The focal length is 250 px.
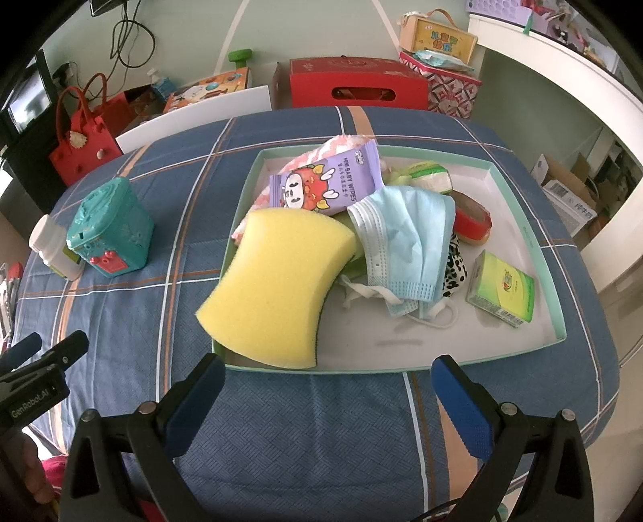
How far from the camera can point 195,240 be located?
0.755 feet

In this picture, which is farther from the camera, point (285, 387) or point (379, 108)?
point (379, 108)

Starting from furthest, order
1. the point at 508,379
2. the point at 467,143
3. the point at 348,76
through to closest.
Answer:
the point at 348,76, the point at 467,143, the point at 508,379

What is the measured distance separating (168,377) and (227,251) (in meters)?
0.119

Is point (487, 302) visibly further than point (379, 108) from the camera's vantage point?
No

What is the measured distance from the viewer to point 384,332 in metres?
0.183

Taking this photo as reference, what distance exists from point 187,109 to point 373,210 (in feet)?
1.679

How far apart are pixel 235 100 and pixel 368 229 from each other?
468mm

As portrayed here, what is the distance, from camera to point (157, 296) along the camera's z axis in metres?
0.201

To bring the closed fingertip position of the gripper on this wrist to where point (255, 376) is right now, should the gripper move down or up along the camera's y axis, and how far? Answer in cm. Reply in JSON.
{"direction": "down", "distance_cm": 3.3}

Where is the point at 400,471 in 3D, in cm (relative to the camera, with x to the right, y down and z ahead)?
(5.3, 13.4, 13.2)

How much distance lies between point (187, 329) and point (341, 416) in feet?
0.474

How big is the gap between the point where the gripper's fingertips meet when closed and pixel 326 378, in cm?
5.2

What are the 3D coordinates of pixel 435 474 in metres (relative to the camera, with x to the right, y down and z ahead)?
(0.080, 0.140, 0.128)

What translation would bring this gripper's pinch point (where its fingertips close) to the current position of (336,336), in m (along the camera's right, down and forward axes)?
(0.007, 0.004, 0.054)

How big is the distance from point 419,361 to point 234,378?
0.141m

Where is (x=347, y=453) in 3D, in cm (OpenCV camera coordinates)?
(1.5, 11.8, 14.2)

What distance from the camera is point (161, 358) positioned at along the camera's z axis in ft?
0.570

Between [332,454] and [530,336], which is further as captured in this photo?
[530,336]

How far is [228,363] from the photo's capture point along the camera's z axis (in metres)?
0.167

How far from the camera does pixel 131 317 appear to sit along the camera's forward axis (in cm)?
19.1

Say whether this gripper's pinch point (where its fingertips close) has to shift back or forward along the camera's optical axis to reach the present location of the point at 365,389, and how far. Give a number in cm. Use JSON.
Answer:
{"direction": "forward", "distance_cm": 3.5}

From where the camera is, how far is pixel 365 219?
0.147m

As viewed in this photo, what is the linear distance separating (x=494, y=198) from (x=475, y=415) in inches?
11.33

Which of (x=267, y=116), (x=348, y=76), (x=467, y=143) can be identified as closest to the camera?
(x=467, y=143)

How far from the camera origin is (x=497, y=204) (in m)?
0.242

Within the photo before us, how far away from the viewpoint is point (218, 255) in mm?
220
